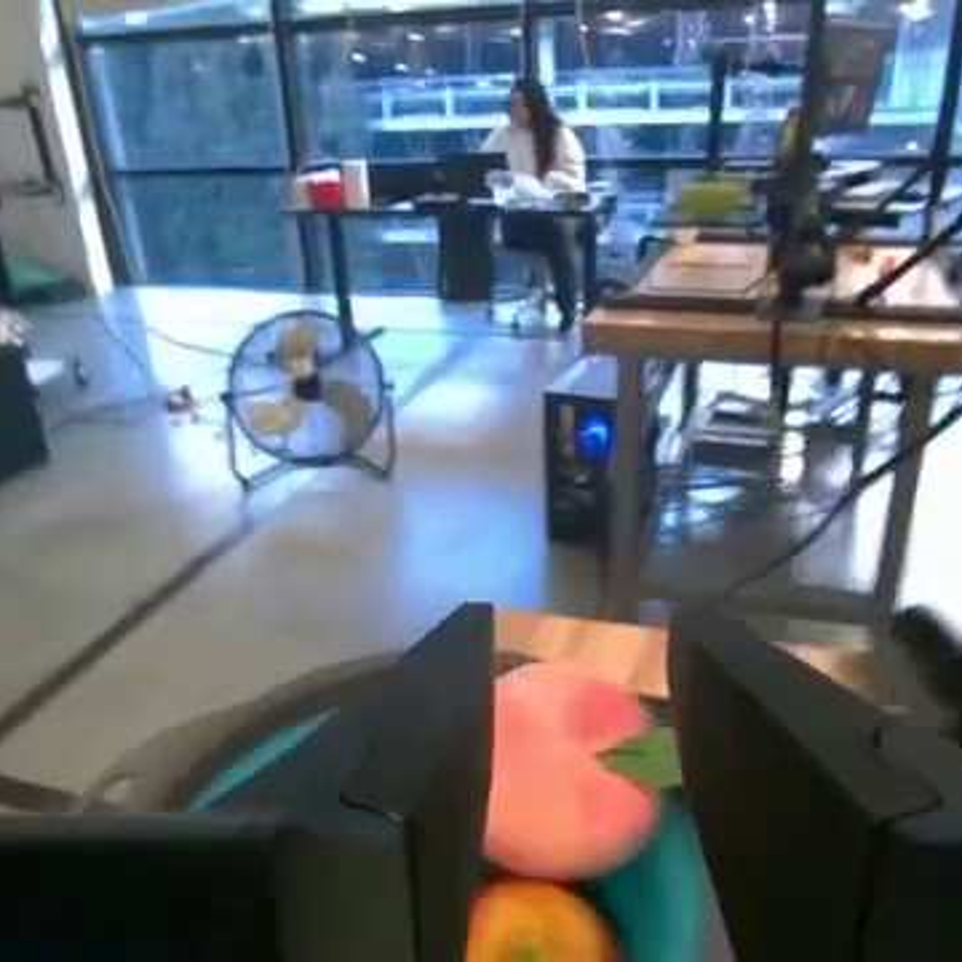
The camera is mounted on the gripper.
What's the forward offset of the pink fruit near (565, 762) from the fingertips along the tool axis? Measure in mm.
132
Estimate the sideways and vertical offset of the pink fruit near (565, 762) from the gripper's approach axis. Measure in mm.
5 right, 120 down
